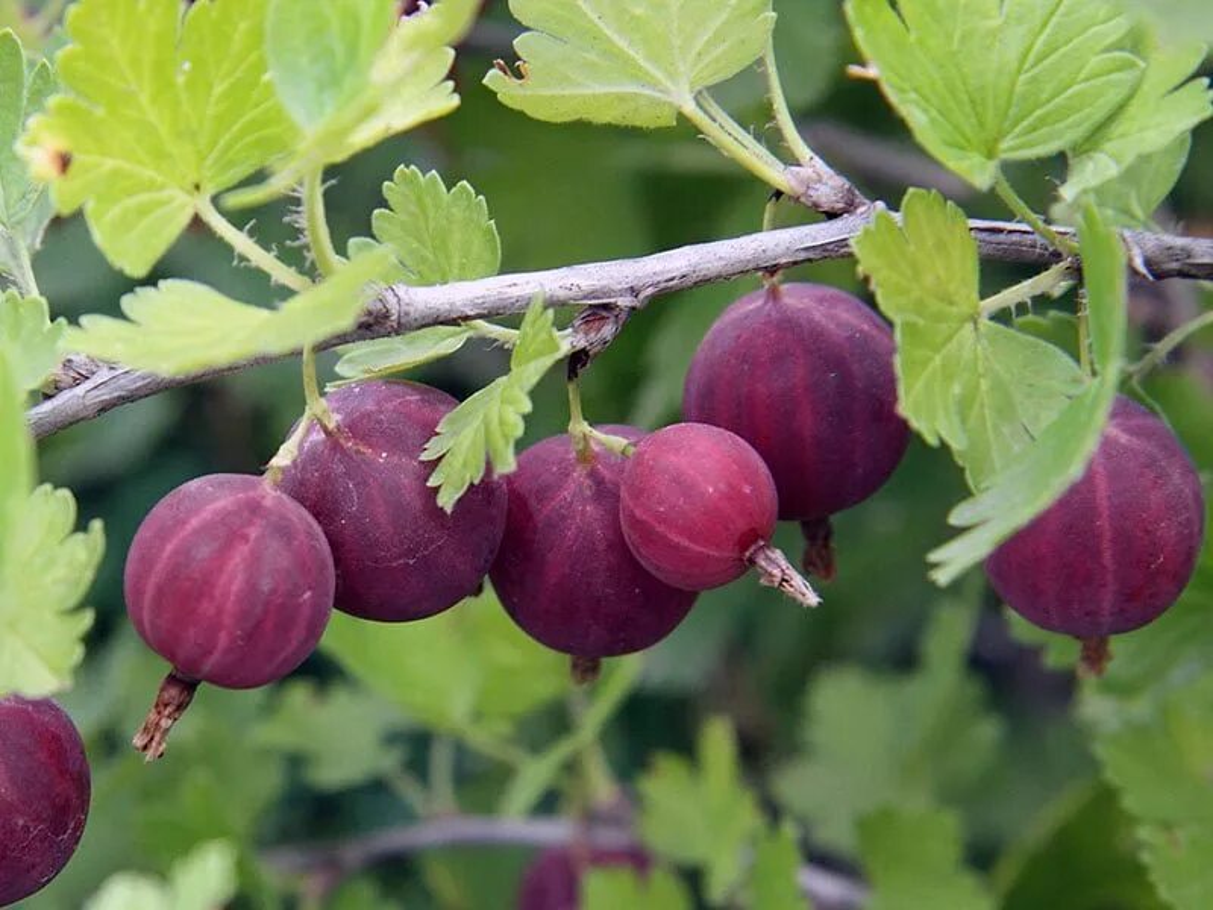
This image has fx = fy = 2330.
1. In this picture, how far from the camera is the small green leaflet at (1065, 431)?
15.9 cm
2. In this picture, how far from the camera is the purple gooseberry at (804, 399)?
18.0 cm
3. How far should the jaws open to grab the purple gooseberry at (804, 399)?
1.7 cm
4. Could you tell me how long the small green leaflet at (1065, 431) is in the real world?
2.5 cm
